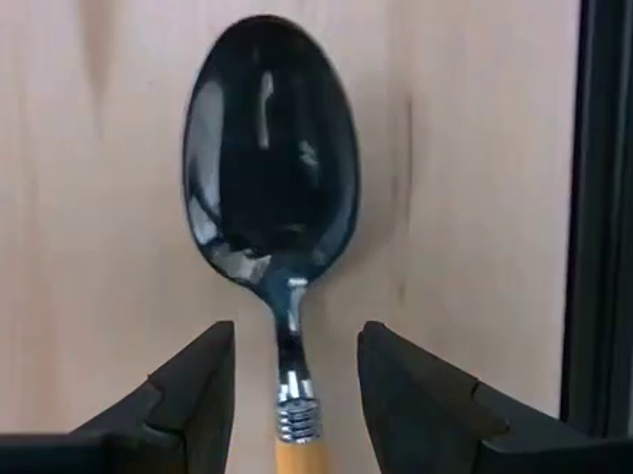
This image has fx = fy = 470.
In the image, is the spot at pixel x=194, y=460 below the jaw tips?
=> yes
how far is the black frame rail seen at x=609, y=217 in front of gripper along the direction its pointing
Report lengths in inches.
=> roughly 1.3 inches
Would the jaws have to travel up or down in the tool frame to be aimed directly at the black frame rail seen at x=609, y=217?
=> up
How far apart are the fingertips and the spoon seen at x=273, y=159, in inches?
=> roughly 1.7 inches
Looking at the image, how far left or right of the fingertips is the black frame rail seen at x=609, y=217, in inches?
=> right 3.5 inches
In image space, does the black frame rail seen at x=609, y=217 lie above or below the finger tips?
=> above
